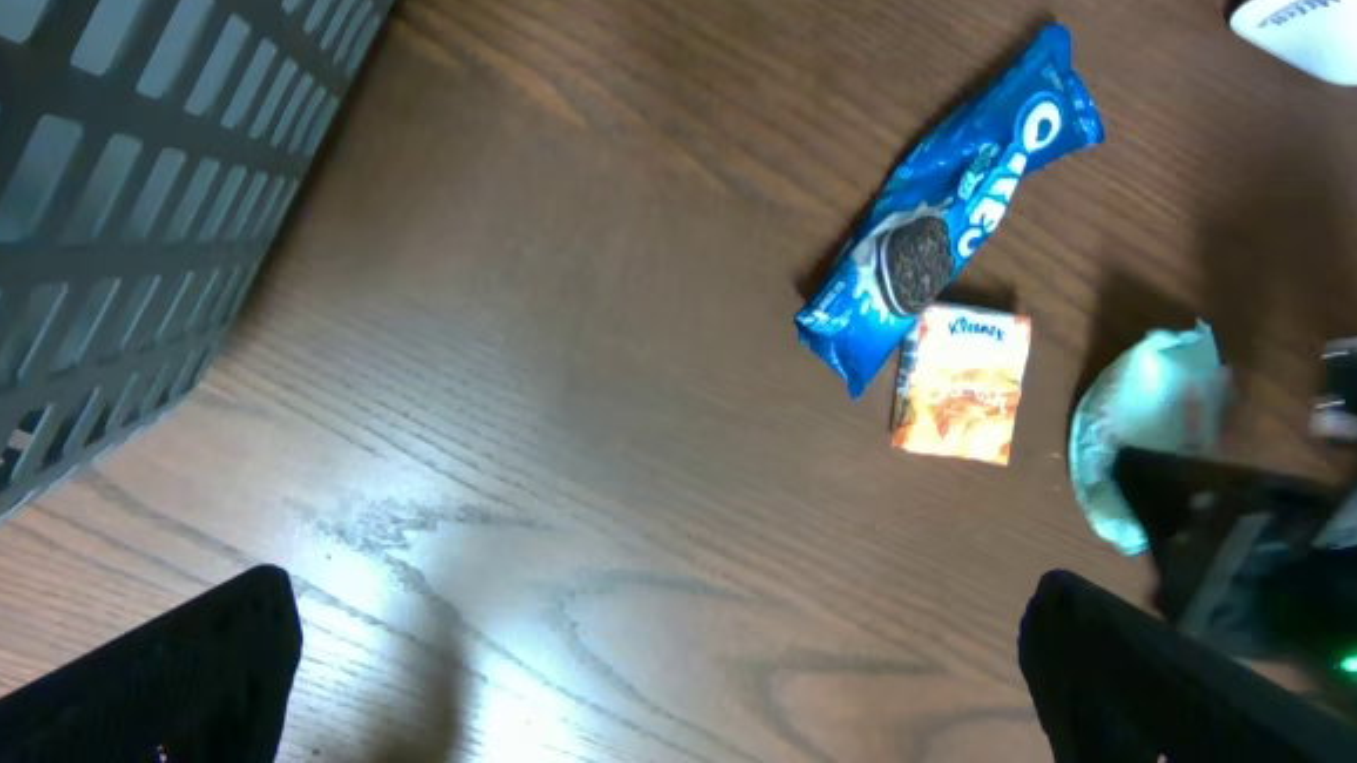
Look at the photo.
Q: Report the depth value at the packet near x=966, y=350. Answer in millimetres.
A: 358 millimetres
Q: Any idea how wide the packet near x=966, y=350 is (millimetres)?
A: 58 millimetres
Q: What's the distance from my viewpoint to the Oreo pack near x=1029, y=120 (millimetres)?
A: 338 millimetres
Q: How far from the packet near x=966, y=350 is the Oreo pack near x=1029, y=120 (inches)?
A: 4.2 inches
